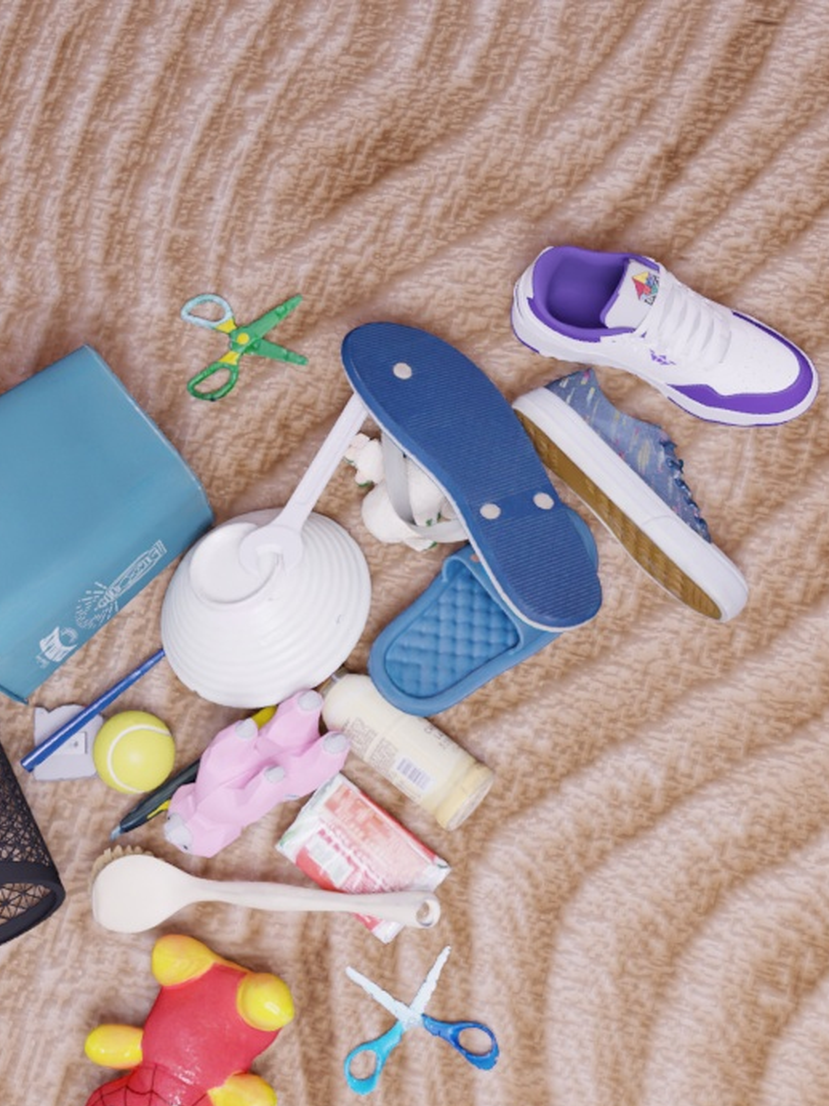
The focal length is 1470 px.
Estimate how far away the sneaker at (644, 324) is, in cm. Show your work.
Opposite edges: (521, 275), (816, 396)
Physical size across the view ≈ 24.3 cm
Apparent size = √((816 - 521)² + (396 - 275)²) = 319 px
Distance from the camera = focal length · physical size / apparent size = 1470 · 24.3 / 319 = 112.0 cm
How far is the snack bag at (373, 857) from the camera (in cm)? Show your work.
Opposite edges: (314, 792), (431, 892)
Physical size across the view ≈ 11.7 cm
Apparent size = √((431 - 314)² + (892 - 792)²) = 154 px
Distance from the camera = focal length · physical size / apparent size = 1470 · 11.7 / 154 = 111.7 cm
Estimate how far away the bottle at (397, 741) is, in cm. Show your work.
Opposite edges: (326, 684), (477, 808)
Physical size across the view ≈ 14.9 cm
Apparent size = √((477 - 326)² + (808 - 684)²) = 195 px
Distance from the camera = focal length · physical size / apparent size = 1470 · 14.9 / 195 = 112.3 cm
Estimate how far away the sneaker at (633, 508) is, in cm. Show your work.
Opposite edges: (531, 390), (742, 610)
Physical size across the view ≈ 23.1 cm
Apparent size = √((742 - 531)² + (610 - 390)²) = 305 px
Distance from the camera = focal length · physical size / apparent size = 1470 · 23.1 / 305 = 111.3 cm
